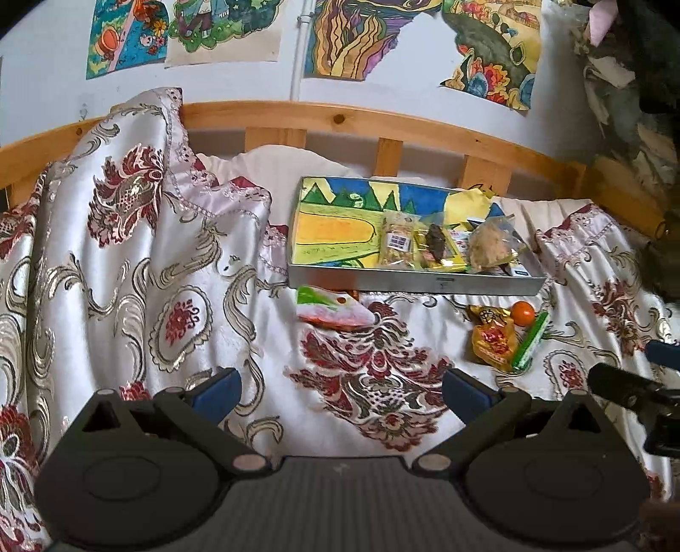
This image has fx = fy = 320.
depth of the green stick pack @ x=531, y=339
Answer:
Depth: 0.305 meters.
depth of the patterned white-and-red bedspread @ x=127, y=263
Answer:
Depth: 0.223 meters.
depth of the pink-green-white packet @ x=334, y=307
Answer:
Depth: 0.284 meters.
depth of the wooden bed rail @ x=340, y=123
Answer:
Depth: 0.526 meters.
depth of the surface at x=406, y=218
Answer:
Depth: 0.448 meters.
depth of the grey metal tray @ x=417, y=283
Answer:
Depth: 0.362 meters.
